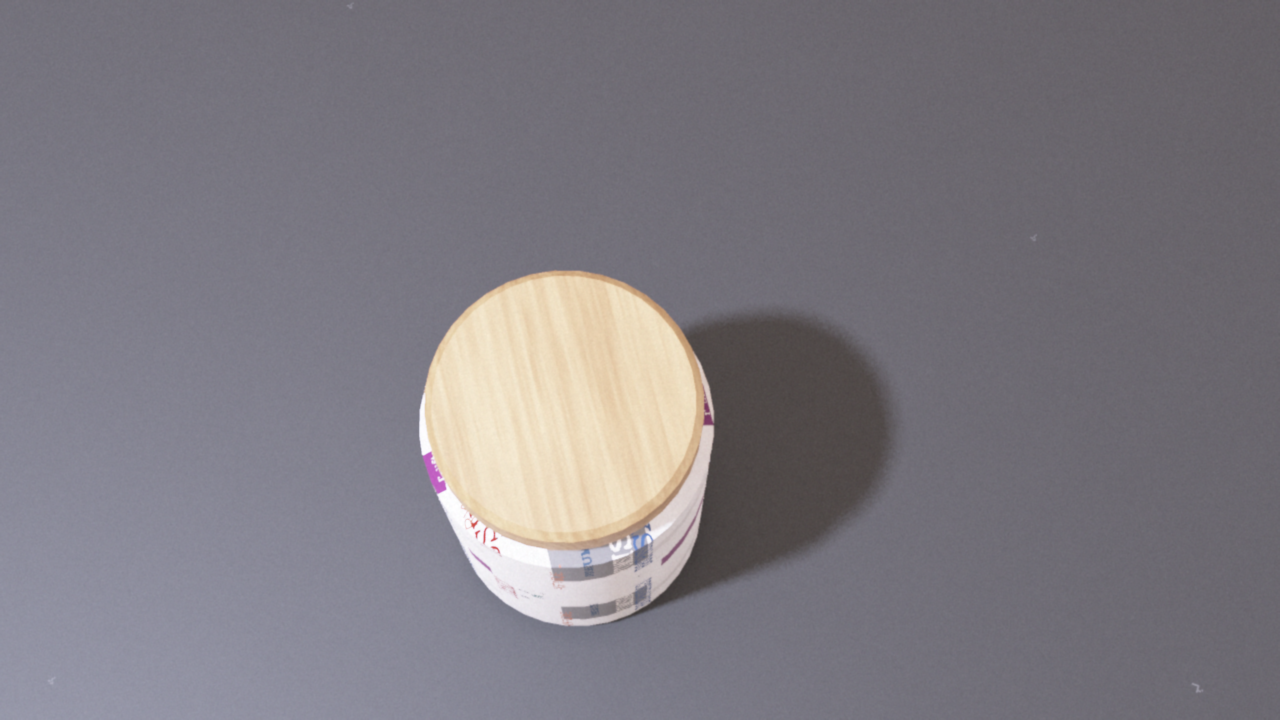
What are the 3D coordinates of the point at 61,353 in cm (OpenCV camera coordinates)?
(-17.4, -0.2, 59.2)

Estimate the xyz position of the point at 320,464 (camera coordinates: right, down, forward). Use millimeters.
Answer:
(-95, 31, 583)

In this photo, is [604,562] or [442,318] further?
[442,318]

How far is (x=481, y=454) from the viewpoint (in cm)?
45.5

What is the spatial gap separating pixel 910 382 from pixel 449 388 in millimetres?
181

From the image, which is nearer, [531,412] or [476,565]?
[531,412]

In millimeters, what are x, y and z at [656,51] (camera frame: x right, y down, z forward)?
(5, -97, 619)

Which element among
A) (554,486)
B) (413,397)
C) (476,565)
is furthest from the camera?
(413,397)

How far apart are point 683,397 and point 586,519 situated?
3.7 centimetres

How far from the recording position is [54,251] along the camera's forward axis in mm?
601

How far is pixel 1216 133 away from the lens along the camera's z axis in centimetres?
61.2

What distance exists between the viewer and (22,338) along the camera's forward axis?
1.946 feet

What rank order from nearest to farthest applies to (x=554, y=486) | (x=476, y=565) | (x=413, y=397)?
1. (x=554, y=486)
2. (x=476, y=565)
3. (x=413, y=397)

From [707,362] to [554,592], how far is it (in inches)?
4.42

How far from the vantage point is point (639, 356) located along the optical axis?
0.46 m

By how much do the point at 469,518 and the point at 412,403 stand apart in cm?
12.5

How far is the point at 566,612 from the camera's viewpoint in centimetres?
53.9

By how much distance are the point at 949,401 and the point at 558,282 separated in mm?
168

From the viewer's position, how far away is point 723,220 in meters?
0.60

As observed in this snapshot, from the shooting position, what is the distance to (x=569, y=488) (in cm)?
45.3

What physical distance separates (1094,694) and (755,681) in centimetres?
9.7

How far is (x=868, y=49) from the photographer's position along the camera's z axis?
61.9 cm

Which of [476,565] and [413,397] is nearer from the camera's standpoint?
[476,565]
